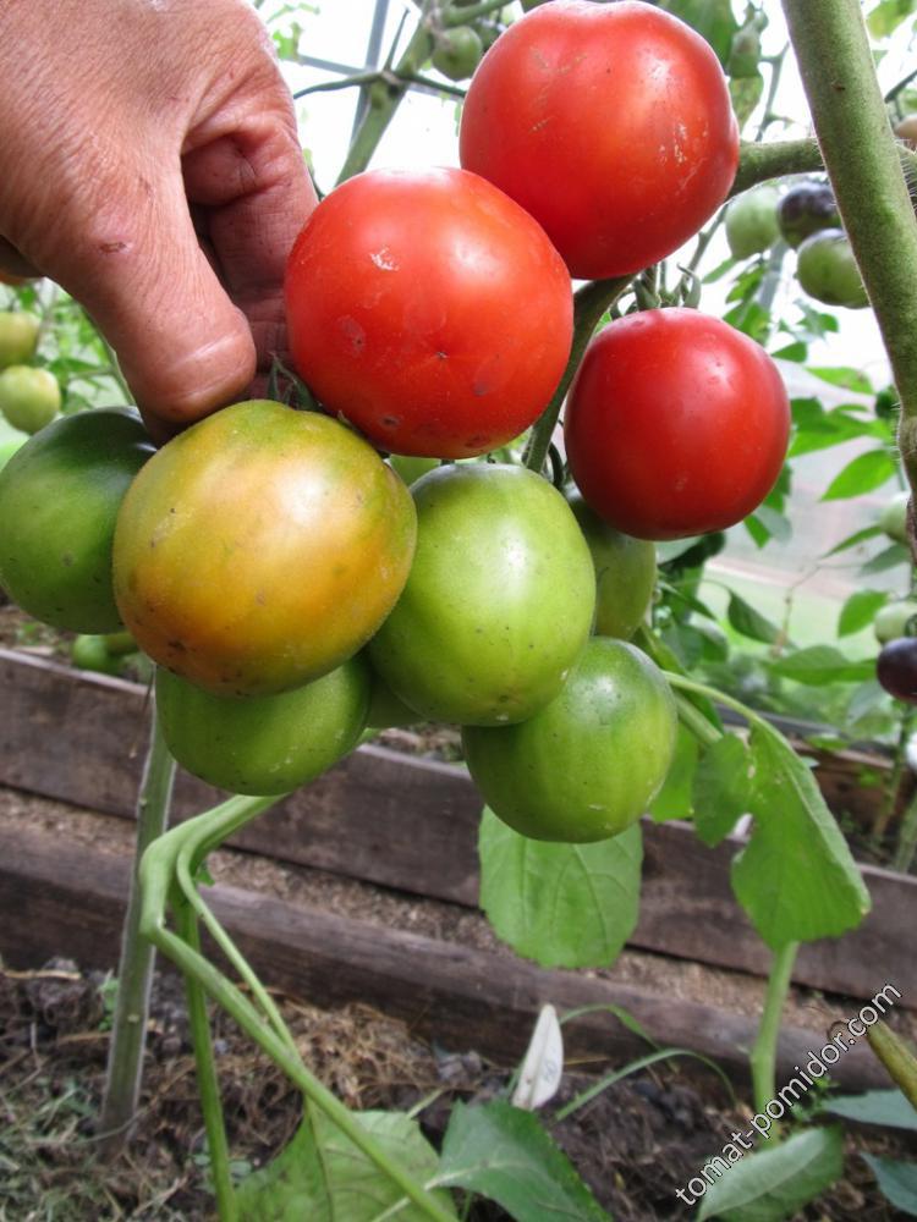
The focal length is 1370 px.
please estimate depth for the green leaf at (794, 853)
404 millimeters
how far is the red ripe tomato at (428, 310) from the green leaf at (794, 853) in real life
239 millimeters
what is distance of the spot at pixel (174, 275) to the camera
243 millimeters
